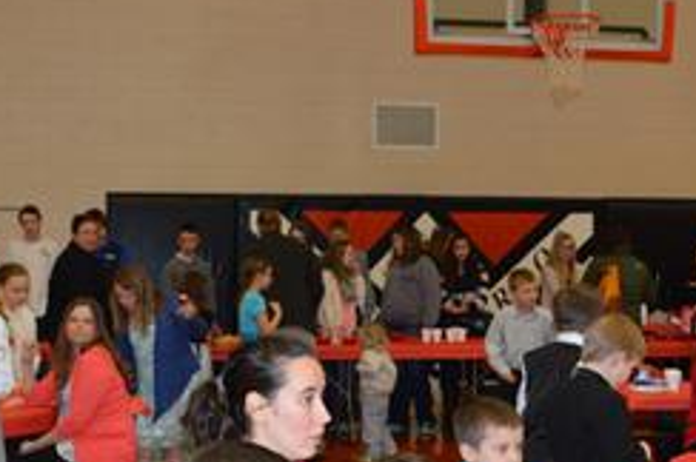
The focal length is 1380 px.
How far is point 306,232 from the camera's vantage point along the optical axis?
1270cm

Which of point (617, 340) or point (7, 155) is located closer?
point (617, 340)

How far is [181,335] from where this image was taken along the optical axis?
8756 mm

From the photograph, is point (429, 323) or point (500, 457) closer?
point (500, 457)

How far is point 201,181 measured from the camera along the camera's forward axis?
12.7 meters

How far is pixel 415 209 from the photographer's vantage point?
12.9 meters

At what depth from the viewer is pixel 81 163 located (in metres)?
12.5

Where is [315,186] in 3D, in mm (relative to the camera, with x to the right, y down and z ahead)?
(-306, -403, 12880)

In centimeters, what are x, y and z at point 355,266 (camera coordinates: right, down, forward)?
(6, 30, 1145)

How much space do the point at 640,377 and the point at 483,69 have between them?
5.72 m

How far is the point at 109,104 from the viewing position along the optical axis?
1255 cm

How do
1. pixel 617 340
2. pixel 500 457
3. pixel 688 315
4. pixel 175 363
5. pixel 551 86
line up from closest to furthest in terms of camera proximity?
pixel 500 457
pixel 617 340
pixel 175 363
pixel 688 315
pixel 551 86

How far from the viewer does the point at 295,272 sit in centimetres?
1073

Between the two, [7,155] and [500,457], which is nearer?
[500,457]

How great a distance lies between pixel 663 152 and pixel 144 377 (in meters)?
6.84

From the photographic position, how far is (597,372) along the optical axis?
190 inches

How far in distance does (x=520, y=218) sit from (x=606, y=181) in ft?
3.10

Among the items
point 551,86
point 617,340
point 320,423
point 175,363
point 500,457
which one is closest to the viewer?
point 320,423

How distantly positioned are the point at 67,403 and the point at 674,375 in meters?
3.41

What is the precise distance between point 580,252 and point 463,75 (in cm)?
200

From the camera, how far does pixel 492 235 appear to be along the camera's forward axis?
13.1 metres

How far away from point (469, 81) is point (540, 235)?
1599mm

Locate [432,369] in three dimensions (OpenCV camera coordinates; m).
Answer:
(0.74, 1.22, 12.14)
